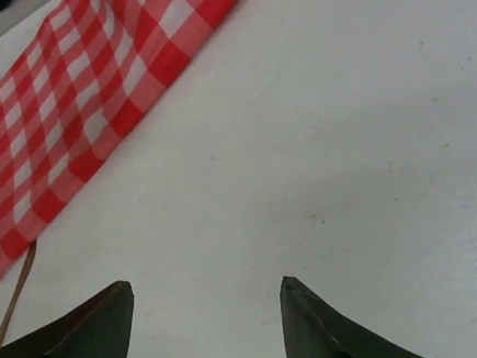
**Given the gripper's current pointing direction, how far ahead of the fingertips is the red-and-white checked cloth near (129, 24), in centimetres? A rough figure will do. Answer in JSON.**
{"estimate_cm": 34}

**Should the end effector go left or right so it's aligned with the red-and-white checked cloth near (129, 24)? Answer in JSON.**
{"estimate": "left"}

